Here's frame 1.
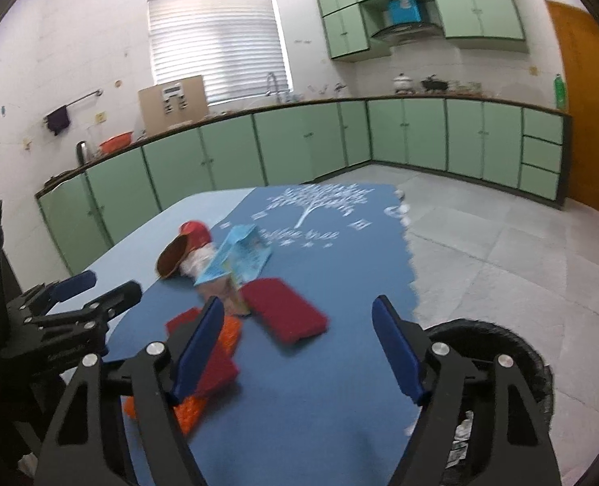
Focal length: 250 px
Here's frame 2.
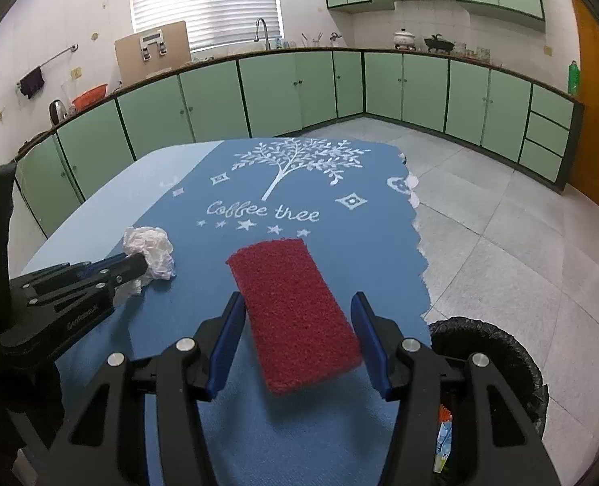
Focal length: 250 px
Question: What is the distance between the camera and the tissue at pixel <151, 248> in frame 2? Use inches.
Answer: 7.1 in

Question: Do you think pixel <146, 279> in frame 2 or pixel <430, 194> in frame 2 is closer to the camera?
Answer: pixel <146, 279> in frame 2

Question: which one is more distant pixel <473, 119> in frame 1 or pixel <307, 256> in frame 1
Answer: pixel <473, 119> in frame 1

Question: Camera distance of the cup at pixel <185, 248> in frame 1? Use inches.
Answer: 10.9 in

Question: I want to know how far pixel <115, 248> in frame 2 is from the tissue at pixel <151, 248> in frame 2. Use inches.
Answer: 4.5 in

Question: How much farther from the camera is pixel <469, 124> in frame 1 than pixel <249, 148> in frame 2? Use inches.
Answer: 43.9 in

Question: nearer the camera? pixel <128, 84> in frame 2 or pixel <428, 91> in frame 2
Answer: pixel <128, 84> in frame 2

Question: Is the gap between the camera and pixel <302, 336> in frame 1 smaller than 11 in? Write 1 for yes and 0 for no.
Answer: 1

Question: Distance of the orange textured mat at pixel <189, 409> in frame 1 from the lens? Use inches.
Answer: 5.4 in

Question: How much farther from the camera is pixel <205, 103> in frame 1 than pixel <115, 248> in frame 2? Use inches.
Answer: 54.7 in

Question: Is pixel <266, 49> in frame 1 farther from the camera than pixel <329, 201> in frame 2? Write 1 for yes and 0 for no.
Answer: 1

